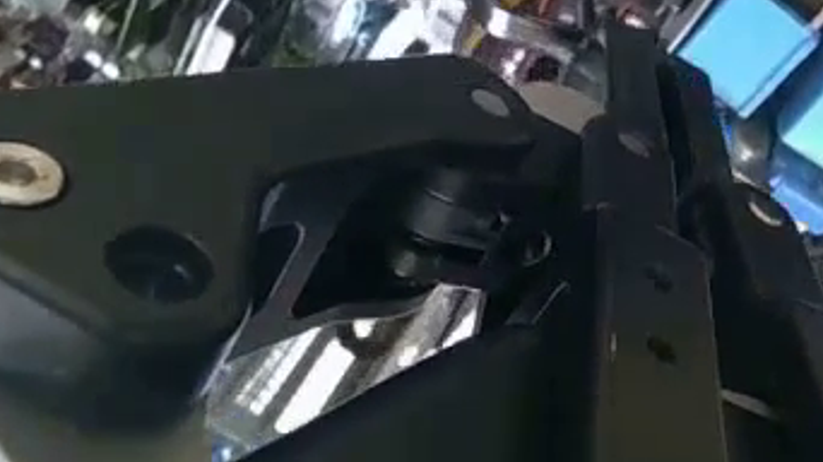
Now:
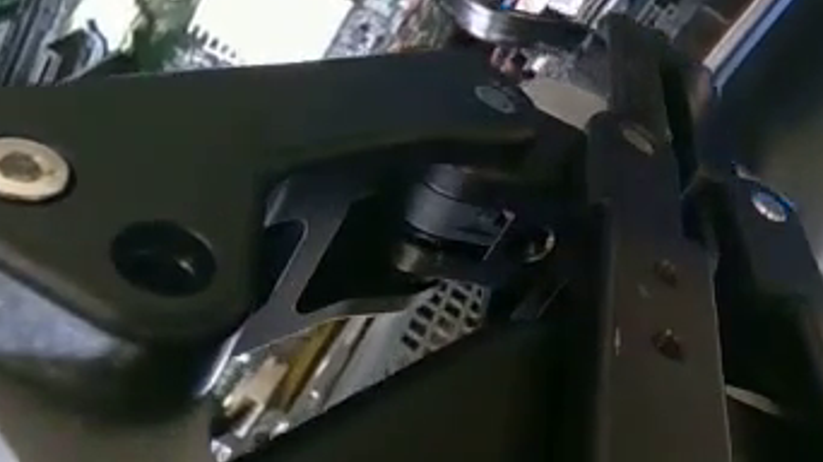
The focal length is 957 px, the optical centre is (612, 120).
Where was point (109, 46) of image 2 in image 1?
out of view
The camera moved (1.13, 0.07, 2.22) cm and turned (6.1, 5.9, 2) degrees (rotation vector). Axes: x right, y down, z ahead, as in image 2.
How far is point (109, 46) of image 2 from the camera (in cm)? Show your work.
Same point in image 1: out of view, so can't triangulate
Depth ≈ 34.7 cm
